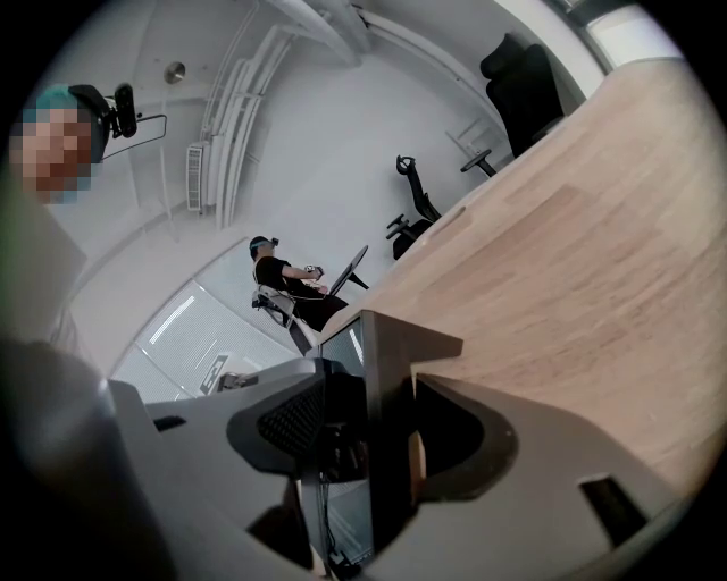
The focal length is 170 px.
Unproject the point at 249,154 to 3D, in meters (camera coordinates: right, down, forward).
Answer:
(-1.623, -1.876, 1.730)

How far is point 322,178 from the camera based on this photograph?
1.776 meters

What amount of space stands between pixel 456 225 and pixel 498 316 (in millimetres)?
231

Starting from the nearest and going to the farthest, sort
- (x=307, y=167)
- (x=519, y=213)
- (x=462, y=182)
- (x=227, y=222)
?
(x=519, y=213)
(x=462, y=182)
(x=307, y=167)
(x=227, y=222)

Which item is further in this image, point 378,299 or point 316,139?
point 316,139

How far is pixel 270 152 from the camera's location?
167.8 centimetres

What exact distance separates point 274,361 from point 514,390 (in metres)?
2.290

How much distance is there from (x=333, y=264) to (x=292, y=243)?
28.13 inches

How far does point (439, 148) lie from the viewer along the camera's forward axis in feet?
4.280

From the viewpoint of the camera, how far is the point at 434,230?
0.371m

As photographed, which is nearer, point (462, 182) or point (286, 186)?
point (462, 182)

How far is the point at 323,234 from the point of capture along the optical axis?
220.8 centimetres

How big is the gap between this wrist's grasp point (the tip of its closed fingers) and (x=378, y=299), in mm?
308

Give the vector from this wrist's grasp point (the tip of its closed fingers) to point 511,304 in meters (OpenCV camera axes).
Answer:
(0.126, -0.041, 0.011)

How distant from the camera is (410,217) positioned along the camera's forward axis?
1.812 meters

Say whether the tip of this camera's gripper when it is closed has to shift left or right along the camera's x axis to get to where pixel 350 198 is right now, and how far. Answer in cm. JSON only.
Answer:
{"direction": "left", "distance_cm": 18.5}

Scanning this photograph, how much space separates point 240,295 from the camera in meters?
1.952

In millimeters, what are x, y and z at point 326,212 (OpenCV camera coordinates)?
(-506, -976, 2019)

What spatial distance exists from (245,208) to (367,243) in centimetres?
205.7

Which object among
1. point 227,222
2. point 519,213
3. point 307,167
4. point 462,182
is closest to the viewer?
point 519,213

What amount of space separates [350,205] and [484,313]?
6.756ft

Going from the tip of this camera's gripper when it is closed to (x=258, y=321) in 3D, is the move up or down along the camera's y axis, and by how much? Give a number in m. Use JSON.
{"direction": "down", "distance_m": 0.340}

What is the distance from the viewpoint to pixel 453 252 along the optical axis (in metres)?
0.248

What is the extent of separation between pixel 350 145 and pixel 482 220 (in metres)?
1.937

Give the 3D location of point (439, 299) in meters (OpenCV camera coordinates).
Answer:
(0.093, 0.011, 0.213)

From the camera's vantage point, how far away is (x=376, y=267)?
230.9 cm

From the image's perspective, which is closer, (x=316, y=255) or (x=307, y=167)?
(x=307, y=167)
